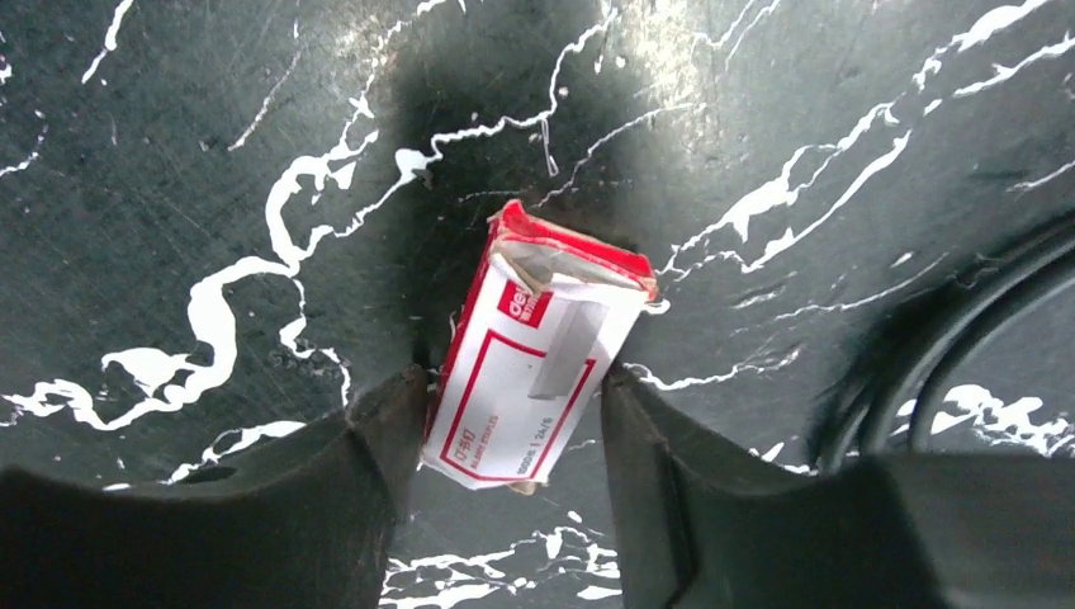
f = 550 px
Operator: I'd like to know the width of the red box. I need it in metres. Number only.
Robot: 0.036
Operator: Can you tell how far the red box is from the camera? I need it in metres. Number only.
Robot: 0.117
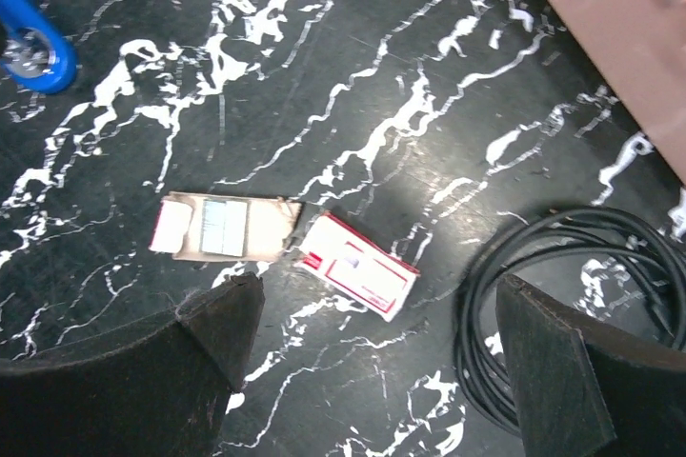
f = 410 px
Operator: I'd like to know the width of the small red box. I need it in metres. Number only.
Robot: 0.034
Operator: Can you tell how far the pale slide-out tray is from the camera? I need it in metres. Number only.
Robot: 0.253
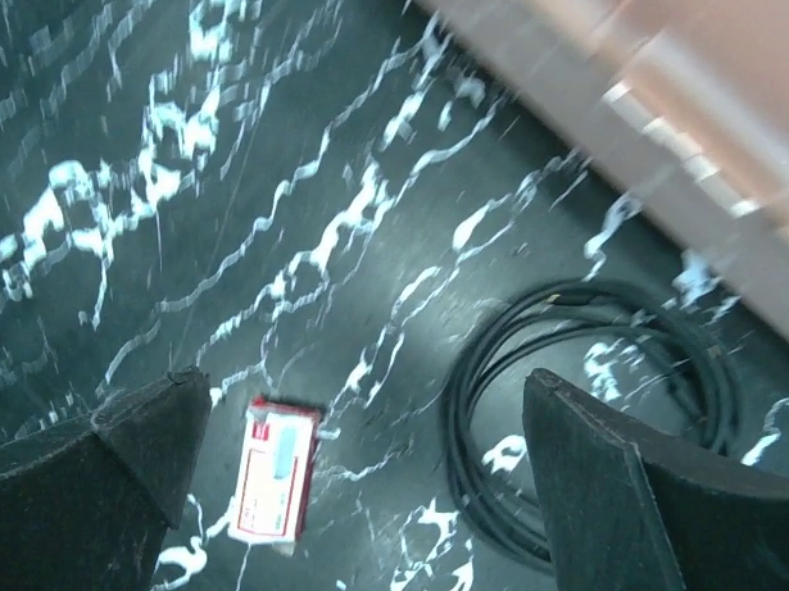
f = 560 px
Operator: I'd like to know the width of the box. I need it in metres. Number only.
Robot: 0.036
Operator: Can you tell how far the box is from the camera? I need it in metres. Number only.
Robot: 0.285
